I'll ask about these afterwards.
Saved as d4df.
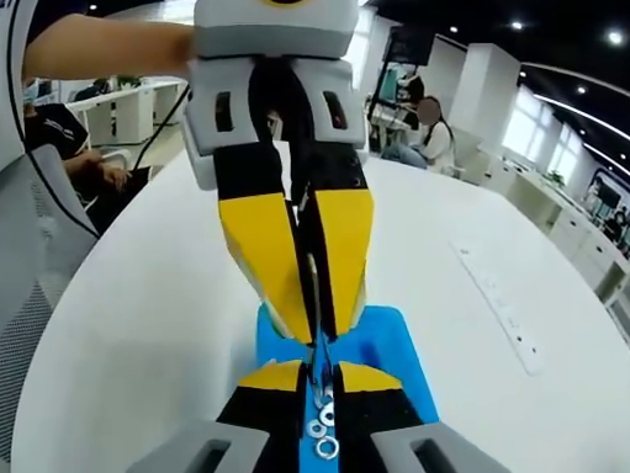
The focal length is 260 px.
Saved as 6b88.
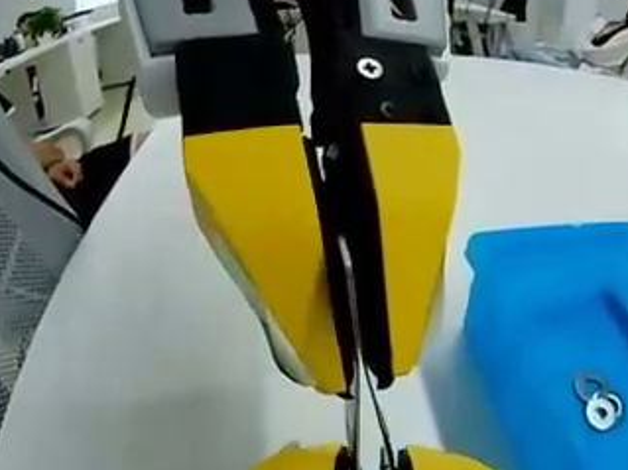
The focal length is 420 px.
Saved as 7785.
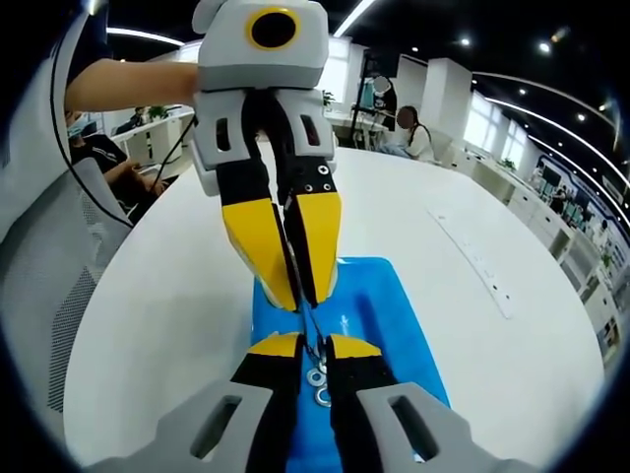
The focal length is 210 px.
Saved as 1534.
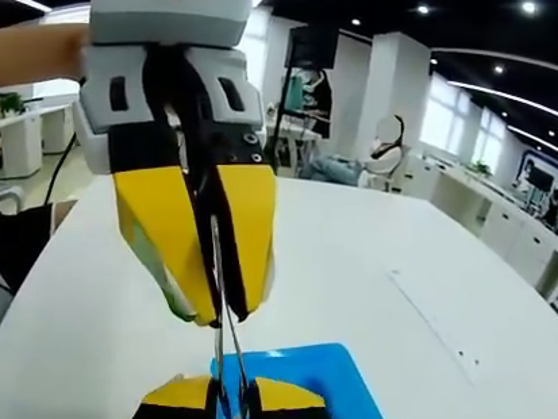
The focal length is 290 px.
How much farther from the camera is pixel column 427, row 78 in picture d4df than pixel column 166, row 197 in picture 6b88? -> 3.158 m
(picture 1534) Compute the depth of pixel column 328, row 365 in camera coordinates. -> 0.232 m
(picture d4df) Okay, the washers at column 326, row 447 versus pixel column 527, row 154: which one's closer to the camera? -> the washers at column 326, row 447
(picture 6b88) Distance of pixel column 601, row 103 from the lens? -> 0.539 m
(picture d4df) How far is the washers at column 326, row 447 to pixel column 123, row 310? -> 0.226 m
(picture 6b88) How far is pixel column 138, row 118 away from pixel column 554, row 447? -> 3.118 m
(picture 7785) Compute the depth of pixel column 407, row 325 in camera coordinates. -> 0.144 m
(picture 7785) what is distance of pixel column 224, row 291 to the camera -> 0.199 m
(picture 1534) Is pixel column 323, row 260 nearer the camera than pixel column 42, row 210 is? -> yes
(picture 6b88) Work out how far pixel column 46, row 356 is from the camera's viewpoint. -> 0.193 m
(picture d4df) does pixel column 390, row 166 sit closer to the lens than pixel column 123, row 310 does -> no
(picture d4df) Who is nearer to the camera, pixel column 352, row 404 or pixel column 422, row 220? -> pixel column 352, row 404
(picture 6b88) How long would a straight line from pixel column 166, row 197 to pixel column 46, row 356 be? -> 0.162 m
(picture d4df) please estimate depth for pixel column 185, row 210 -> 0.366 m
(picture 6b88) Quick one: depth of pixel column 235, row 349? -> 0.196 m
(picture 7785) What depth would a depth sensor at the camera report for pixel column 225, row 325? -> 0.169 m
